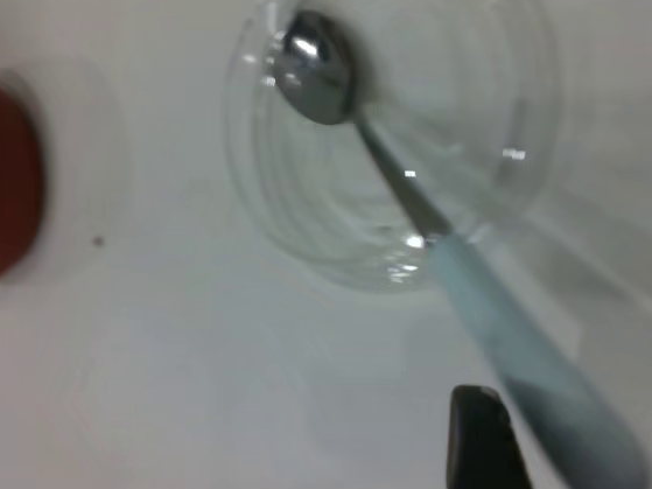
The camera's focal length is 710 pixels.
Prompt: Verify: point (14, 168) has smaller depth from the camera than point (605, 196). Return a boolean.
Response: false

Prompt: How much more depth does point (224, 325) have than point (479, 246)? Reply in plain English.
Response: Estimated 5.7 centimetres.

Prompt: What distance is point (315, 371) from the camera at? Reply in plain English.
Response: Around 20.5 centimetres.

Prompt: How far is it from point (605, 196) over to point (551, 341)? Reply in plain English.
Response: I get 3.5 centimetres.

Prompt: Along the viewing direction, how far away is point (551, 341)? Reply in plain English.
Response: 16.1 centimetres, roughly.

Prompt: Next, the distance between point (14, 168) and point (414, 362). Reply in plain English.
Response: Approximately 17.9 centimetres.

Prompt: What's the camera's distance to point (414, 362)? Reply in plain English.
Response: Estimated at 18.4 centimetres.

